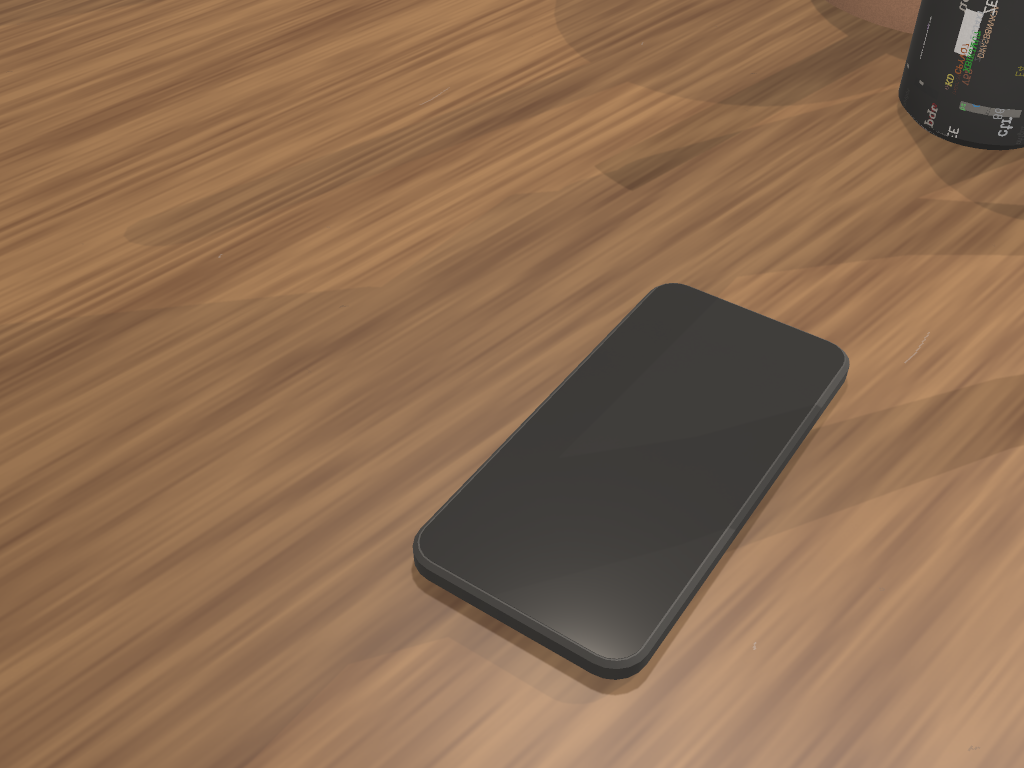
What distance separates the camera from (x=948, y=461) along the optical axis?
1.201 ft

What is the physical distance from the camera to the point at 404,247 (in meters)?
0.449

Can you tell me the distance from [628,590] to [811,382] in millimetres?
108

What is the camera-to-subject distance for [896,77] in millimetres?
551

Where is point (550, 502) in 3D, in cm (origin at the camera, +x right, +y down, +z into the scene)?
(1.1, 3.5, 34.2)

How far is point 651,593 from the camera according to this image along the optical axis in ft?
1.042

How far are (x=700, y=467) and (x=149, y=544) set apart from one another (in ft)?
0.544

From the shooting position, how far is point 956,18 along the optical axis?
47.3 centimetres

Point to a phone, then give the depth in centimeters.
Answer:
(632, 478), 34.9 centimeters

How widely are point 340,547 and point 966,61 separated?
0.330 m

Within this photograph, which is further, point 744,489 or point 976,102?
point 976,102

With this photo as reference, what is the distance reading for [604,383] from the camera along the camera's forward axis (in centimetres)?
38.0

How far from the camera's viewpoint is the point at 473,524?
0.335 meters

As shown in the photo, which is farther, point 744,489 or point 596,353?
point 596,353

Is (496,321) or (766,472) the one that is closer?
(766,472)

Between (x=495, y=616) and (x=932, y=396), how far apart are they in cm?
17.2

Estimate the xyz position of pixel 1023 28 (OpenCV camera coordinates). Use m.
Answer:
(0.203, -0.141, 0.460)

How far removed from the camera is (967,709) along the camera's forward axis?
0.301m
